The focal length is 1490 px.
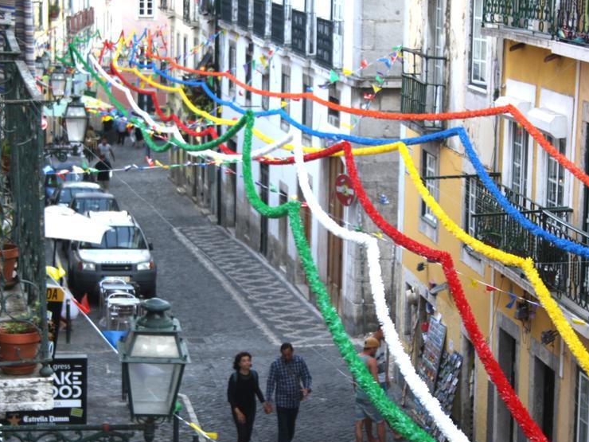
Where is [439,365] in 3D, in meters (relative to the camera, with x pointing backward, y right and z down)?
(-21.30, 2.08, 2.08)

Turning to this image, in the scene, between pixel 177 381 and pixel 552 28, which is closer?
pixel 177 381

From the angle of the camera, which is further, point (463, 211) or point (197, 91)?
point (197, 91)

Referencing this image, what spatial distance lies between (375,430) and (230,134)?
4.71 m

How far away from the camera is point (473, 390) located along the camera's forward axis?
20473 millimetres

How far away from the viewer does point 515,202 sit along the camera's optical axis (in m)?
17.8

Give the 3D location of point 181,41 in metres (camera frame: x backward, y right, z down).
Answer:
(-53.55, -4.04, -6.45)

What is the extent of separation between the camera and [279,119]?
1328 inches

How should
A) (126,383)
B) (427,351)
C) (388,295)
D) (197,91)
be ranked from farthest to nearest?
(197,91), (388,295), (427,351), (126,383)

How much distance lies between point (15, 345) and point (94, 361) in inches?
650

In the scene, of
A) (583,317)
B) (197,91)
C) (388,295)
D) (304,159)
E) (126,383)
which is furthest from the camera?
(197,91)

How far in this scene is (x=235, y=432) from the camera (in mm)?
20208

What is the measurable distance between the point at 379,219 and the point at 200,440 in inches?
286

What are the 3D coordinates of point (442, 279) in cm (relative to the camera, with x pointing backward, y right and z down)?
(-2177, 218, 86)

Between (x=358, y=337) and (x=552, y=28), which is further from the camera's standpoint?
(x=358, y=337)

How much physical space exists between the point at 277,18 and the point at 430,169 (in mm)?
12059

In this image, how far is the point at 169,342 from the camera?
844cm

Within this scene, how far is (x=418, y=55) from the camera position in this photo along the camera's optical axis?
2245 centimetres

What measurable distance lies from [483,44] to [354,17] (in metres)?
7.05

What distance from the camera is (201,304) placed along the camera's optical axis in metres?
29.4

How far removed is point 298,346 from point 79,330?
13.3 ft

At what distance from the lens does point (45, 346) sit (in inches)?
311

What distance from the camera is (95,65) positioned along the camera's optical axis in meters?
34.9
